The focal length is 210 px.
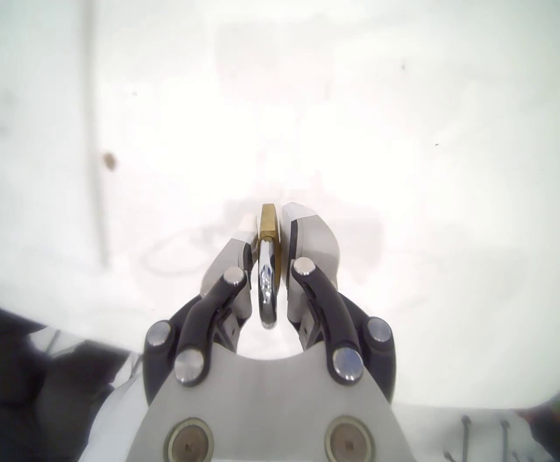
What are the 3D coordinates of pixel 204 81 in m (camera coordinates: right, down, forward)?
(-0.046, -0.088, 0.126)

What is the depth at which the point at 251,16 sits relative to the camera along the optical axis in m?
0.111

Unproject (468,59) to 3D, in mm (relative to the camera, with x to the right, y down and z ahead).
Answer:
(109, -94, 109)

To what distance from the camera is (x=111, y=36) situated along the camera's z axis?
0.118 meters

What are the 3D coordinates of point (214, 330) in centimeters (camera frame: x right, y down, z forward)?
(-2.2, 3.6, 7.0)

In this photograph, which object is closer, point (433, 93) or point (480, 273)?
point (433, 93)

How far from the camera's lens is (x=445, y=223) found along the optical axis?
0.152 meters

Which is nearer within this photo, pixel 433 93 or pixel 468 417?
pixel 433 93

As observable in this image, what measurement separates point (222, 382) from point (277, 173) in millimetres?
122

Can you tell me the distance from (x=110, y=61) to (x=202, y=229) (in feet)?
0.417

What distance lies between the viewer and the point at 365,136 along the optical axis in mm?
133

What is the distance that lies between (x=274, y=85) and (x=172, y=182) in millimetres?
98

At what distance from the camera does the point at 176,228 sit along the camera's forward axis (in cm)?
17.3

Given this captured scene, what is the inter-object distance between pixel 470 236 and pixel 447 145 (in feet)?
0.246

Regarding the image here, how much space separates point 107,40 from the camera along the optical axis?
119 mm

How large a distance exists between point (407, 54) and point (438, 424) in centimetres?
244.2

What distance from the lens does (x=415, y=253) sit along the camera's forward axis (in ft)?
0.540

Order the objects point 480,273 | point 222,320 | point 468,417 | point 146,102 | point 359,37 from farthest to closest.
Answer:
point 468,417
point 480,273
point 146,102
point 359,37
point 222,320

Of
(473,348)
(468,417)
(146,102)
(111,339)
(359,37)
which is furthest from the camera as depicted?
(468,417)

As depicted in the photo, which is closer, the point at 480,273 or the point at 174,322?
the point at 174,322

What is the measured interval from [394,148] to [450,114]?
3.7 centimetres

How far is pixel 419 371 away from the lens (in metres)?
0.226

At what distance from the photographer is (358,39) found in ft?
0.365
